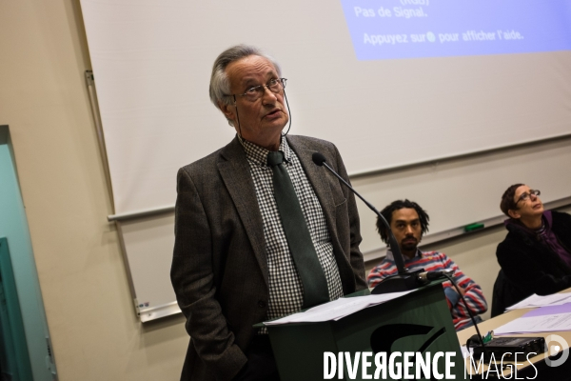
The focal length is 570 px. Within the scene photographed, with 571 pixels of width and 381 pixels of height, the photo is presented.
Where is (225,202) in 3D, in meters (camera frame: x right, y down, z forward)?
(-0.17, 0.03, 1.60)

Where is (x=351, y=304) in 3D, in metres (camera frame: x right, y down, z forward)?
(0.14, 0.24, 1.19)

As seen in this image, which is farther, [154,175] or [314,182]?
[154,175]

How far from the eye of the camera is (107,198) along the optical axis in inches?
109

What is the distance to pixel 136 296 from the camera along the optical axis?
108 inches

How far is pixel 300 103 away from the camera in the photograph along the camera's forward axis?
326 cm

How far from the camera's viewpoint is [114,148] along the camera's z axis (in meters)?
2.73

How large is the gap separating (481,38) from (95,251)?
9.76 feet

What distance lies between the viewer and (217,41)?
3.07 metres

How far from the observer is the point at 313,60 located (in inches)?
132

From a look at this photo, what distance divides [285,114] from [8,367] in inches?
116

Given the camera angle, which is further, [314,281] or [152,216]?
[152,216]

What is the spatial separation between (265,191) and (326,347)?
63cm

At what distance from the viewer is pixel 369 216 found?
3.44 meters

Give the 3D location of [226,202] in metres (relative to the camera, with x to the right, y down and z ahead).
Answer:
(-0.17, 0.03, 1.60)

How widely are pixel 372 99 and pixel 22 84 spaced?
1970 millimetres

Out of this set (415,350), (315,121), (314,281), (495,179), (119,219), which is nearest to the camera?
(415,350)

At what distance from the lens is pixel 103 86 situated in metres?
2.73

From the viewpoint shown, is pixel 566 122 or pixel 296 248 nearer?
pixel 296 248

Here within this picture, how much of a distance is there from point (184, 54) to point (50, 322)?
147 cm

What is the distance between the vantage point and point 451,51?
387 cm

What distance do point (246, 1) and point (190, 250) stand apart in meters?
2.04

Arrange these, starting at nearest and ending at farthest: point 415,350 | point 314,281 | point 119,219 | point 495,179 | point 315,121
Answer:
point 415,350 < point 314,281 < point 119,219 < point 315,121 < point 495,179
